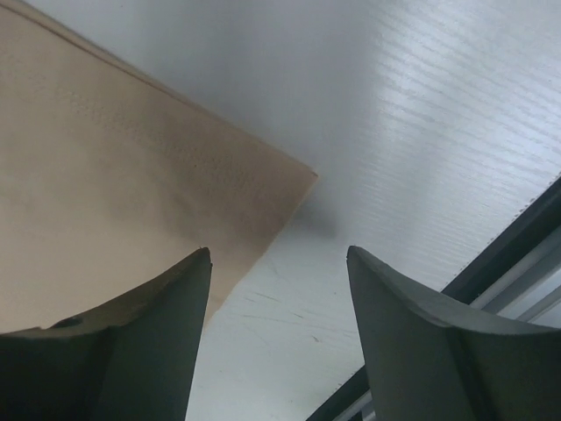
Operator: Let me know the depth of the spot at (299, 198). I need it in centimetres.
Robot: 14.8
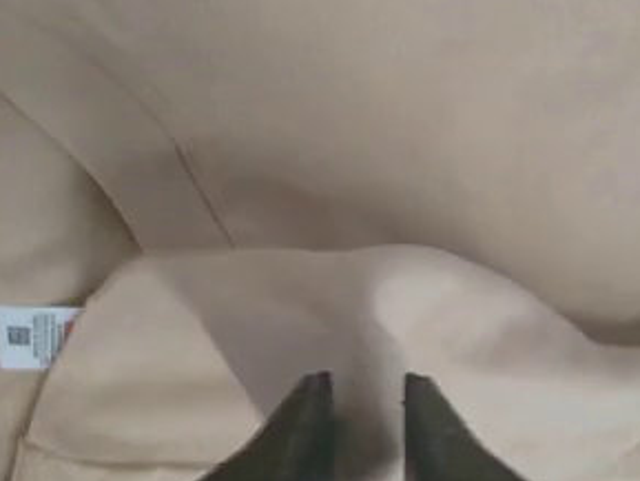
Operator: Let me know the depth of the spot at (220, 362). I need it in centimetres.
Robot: 26.2
